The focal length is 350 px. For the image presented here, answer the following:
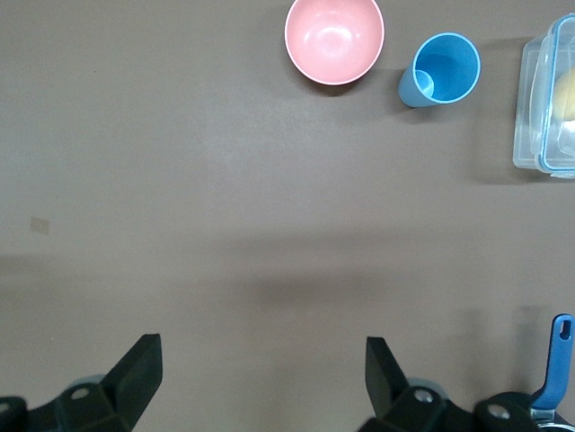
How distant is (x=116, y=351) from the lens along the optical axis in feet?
1.925

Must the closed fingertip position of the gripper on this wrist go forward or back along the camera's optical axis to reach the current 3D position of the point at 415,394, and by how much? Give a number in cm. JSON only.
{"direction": "back", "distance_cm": 5.9}

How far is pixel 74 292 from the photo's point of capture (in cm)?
57.3

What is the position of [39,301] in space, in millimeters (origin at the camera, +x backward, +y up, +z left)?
(-575, -140, 419)

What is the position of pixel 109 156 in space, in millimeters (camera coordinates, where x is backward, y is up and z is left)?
(-543, 96, 284)

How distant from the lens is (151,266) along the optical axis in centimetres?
56.6

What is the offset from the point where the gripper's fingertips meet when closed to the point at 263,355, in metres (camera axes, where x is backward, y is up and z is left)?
(-0.422, -0.172, 0.033)

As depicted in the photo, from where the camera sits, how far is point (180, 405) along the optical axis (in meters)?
0.600

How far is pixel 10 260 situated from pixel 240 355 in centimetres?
40.9

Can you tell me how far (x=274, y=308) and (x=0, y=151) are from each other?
0.500 m

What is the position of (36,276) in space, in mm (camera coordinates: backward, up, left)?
(-569, -98, 419)

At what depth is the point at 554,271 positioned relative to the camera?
565mm

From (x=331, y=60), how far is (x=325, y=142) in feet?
0.390

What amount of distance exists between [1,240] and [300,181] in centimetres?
49.6

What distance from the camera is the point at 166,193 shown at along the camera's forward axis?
0.550 metres

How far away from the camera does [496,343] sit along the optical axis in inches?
22.90

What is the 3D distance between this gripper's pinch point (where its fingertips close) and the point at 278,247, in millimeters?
397

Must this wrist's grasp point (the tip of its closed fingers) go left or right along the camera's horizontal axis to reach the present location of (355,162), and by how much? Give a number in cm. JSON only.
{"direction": "right", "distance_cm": 11.3}

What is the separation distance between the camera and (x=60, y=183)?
0.549 metres

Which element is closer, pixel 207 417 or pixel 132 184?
pixel 132 184

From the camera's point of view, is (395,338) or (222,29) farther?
(395,338)

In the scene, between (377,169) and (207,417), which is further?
(207,417)

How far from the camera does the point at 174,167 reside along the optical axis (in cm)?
54.5

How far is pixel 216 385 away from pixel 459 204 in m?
0.505

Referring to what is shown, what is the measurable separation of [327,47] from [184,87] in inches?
8.79
